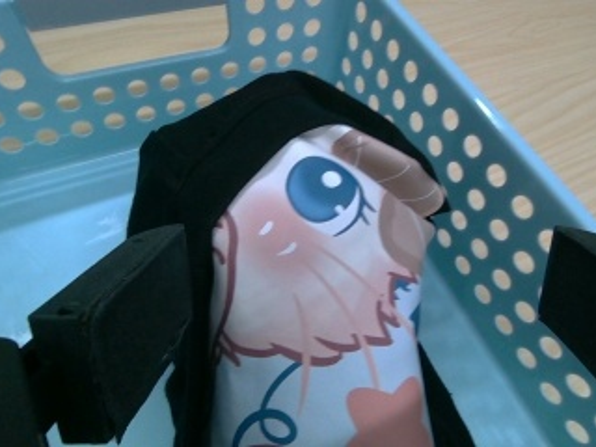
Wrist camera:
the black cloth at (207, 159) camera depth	12 cm
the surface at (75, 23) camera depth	17 cm
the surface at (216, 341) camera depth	10 cm
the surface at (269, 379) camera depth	9 cm
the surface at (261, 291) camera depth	10 cm
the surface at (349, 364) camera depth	9 cm
